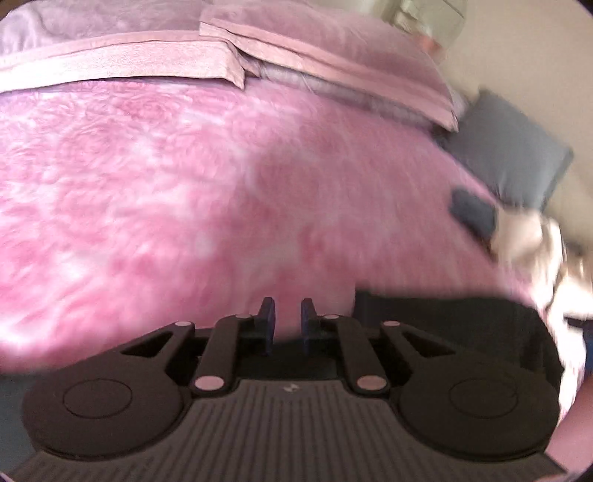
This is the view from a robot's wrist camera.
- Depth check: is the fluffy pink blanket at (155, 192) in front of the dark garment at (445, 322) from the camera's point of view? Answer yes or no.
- no
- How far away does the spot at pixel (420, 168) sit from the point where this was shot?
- roughly 55 centimeters
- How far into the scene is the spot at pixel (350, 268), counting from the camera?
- roughly 29 centimeters
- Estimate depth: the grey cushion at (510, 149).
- roughly 60 centimeters
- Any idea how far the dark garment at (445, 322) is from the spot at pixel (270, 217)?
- roughly 21 centimeters
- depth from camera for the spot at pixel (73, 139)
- roughly 27 centimeters
